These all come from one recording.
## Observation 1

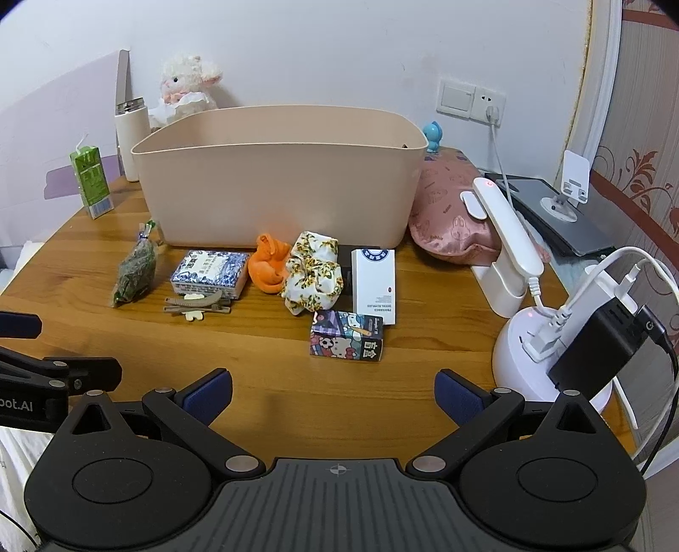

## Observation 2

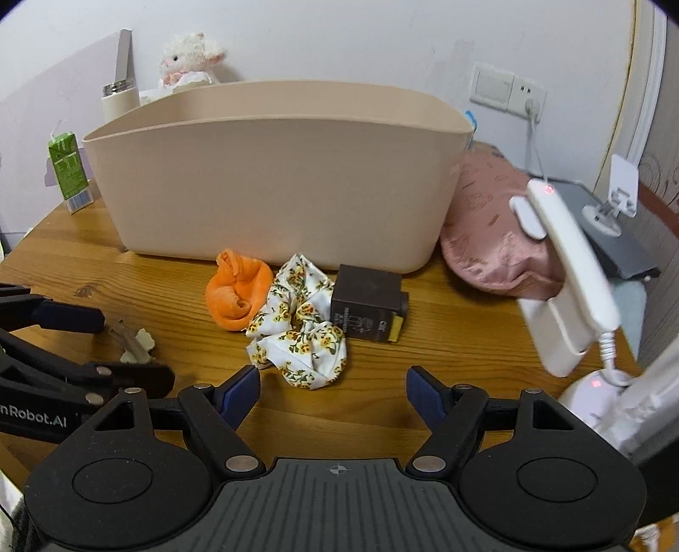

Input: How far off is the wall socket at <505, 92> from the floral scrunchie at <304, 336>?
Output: 0.667 m
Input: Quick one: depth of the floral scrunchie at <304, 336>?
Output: 0.170 m
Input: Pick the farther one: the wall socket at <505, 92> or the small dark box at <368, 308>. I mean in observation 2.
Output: the wall socket
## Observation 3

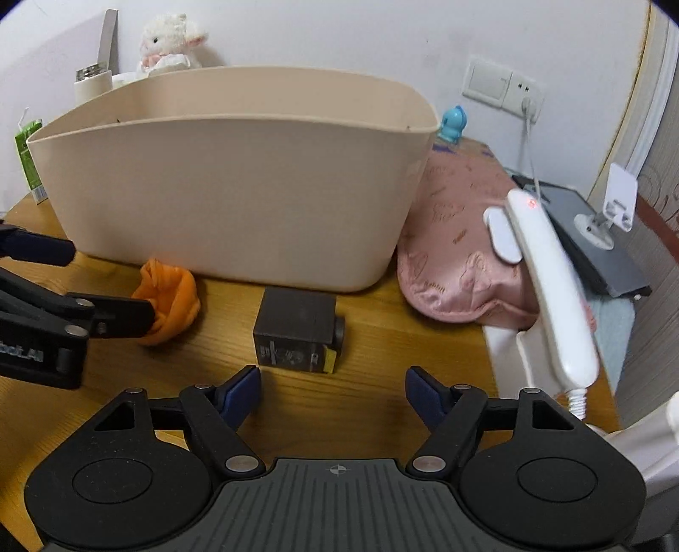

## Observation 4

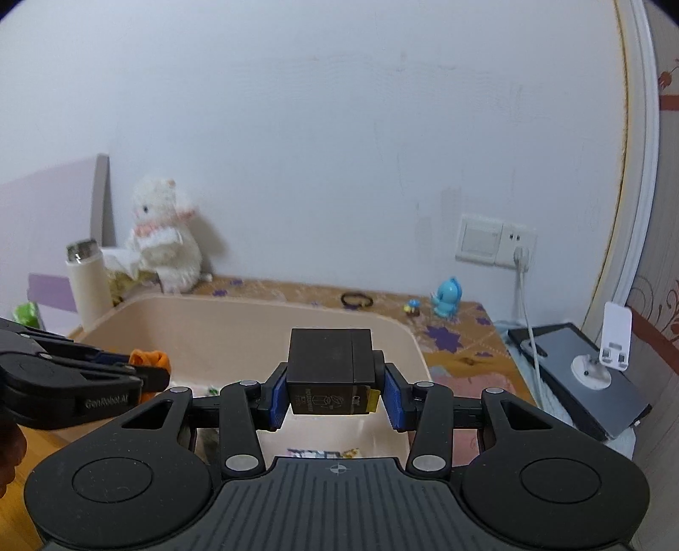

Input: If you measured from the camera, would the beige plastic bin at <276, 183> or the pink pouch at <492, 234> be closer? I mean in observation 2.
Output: the beige plastic bin
